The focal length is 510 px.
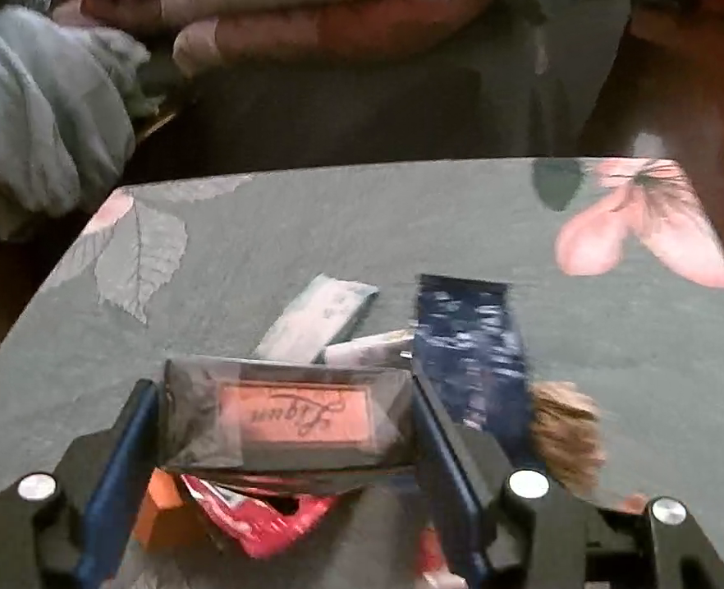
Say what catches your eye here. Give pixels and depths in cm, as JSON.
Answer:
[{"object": "red wrapper", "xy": [276, 522], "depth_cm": 18.5}, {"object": "dark blue sachet", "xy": [469, 350], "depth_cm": 24.3}, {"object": "brownish scrap", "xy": [567, 436], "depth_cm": 20.8}, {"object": "pale flat wrapper", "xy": [325, 313], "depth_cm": 30.9}, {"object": "orange label", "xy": [284, 424], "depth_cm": 10.1}]

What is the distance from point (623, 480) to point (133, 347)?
0.321m

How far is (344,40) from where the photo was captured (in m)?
0.586

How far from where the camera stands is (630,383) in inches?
9.79

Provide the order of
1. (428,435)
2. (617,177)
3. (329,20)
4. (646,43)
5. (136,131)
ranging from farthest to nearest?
(646,43)
(136,131)
(329,20)
(617,177)
(428,435)

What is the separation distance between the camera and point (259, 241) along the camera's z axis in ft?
1.289

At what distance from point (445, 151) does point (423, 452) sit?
58.3 centimetres

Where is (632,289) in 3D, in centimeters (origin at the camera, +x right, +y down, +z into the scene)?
(17.5, 0.0, 29.1)

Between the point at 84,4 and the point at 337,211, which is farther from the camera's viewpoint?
the point at 84,4

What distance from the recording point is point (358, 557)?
0.703 ft

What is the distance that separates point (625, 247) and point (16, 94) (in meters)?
0.761

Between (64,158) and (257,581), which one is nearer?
(257,581)

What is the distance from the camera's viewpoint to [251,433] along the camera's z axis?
3.90 inches

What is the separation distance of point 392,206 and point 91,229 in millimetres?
308

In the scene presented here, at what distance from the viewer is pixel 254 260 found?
37.7cm

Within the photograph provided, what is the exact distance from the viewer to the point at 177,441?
97 millimetres

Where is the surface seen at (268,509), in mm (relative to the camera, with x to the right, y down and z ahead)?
(-34, 85, 184)

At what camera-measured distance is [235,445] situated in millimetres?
98
